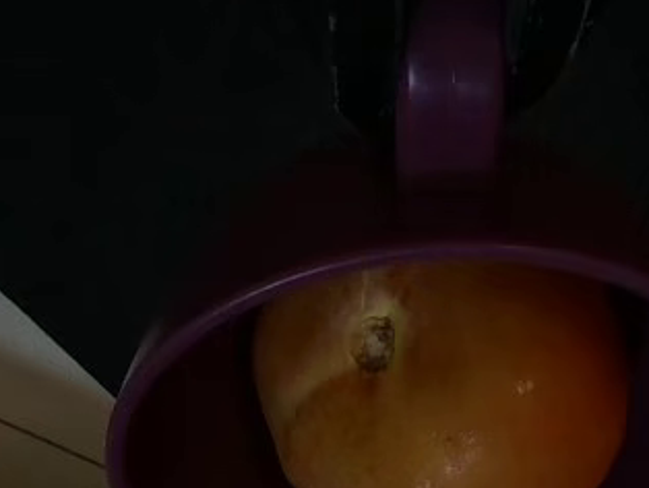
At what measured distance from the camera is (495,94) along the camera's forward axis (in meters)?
0.073

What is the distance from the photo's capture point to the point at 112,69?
0.478 metres

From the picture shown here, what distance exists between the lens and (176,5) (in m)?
0.449

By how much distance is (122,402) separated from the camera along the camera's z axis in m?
0.103

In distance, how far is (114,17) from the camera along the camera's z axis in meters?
0.461

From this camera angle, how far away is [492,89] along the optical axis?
7.3 centimetres

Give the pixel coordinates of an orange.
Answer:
(435,402)
